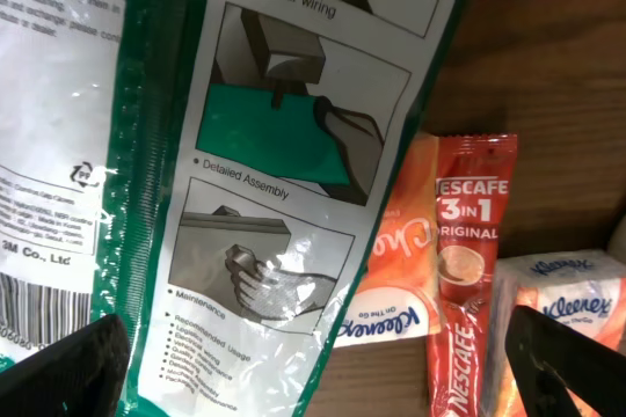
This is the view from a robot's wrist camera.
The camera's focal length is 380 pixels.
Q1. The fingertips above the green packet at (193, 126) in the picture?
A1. No.

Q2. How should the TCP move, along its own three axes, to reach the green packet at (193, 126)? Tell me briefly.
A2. Estimate: 3cm to the left, 5cm up and 3cm forward.

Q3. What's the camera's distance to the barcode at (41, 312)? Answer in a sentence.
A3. It's 13cm away.

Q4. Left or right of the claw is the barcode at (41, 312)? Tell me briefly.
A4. Easy: left.

